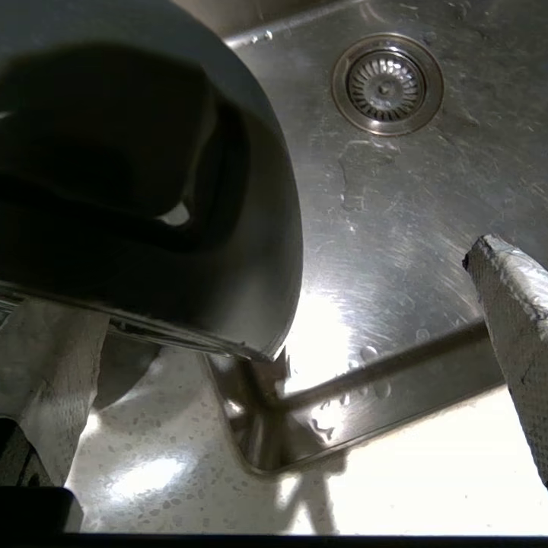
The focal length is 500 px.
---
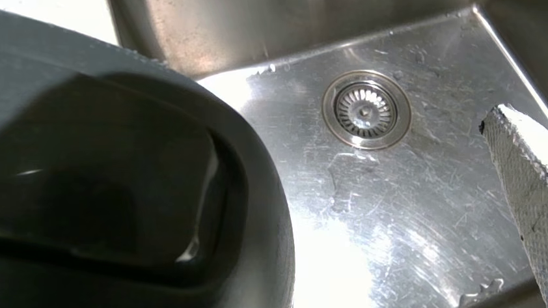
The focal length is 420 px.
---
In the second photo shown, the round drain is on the right.
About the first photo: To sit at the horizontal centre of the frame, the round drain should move left.
